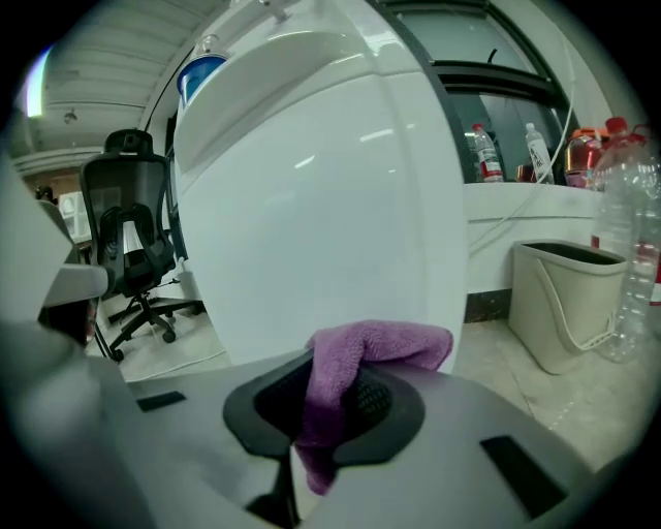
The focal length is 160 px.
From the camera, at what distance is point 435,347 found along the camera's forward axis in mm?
84

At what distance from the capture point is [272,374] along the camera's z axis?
6.9 cm

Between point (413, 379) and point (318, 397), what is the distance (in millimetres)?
54

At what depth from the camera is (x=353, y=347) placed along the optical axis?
0.081 m

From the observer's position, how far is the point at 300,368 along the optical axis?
0.079 meters

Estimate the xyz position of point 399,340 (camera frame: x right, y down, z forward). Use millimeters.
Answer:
(40, 42, 83)

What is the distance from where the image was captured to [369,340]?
0.082m

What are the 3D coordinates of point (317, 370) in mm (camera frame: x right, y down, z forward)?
(-8, 60, 83)

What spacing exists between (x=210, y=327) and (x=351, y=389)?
97.9cm

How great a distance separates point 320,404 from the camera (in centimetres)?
7.5

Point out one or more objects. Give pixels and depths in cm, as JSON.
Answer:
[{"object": "bunched cloth", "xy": [376, 347], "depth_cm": 8.2}]

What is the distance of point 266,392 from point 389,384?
55 millimetres

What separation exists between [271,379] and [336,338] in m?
0.041

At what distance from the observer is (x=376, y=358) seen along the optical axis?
0.275ft

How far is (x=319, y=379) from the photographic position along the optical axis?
80 millimetres
